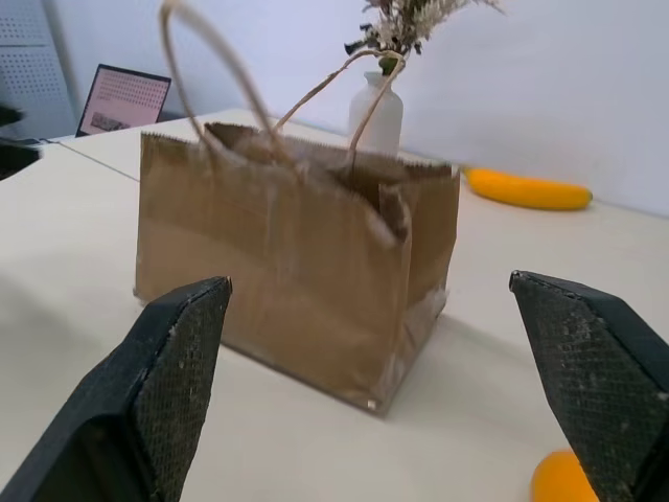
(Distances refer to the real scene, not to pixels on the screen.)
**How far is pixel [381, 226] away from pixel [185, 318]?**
Close to 144 mm.

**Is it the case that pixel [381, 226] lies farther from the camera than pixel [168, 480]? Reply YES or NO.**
YES

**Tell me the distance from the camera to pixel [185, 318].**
74 mm or so.

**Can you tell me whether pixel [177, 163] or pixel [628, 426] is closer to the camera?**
Going with pixel [628, 426].

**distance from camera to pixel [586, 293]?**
I'd estimate 77 mm.

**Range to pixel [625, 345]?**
Looks like 65 mm.

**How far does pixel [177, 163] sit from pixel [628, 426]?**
The distance is about 257 mm.

